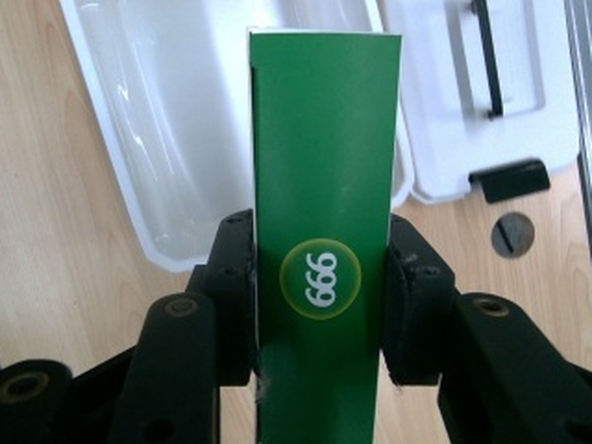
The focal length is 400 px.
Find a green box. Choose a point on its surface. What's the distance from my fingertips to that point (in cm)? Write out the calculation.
Where the fingertips would meet: at (310, 245), depth ~ 11.2 cm
Green box: at (324, 73), depth ~ 7.8 cm
Ahead = object depth - fingertip depth = 7.8 - 11.2 = -3.4 cm
Right of the fingertips ~ 0.0 cm
Down from the fingertips ~ -3.5 cm
Straight-line distance = sqrt(ahead**2 + right**2 + down**2) = sqrt((-3.4)**2 + 0.0**2 + (-3.5)**2) = 4.9 cm
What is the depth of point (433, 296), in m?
0.08
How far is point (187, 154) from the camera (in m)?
0.36
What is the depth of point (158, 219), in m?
0.36
